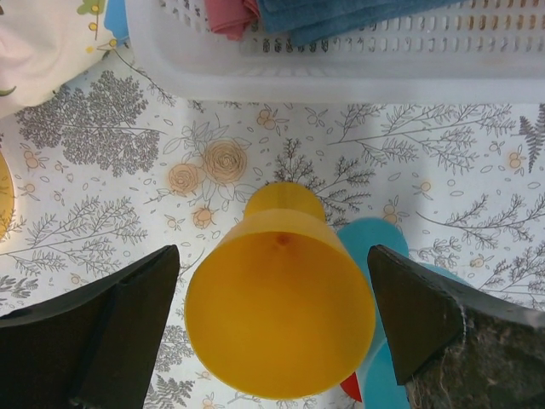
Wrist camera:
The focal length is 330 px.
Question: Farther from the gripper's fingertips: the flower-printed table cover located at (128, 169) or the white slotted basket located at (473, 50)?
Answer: white slotted basket

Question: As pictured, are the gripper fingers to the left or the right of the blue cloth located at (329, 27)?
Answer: left

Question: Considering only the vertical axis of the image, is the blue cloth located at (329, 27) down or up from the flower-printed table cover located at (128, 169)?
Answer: up

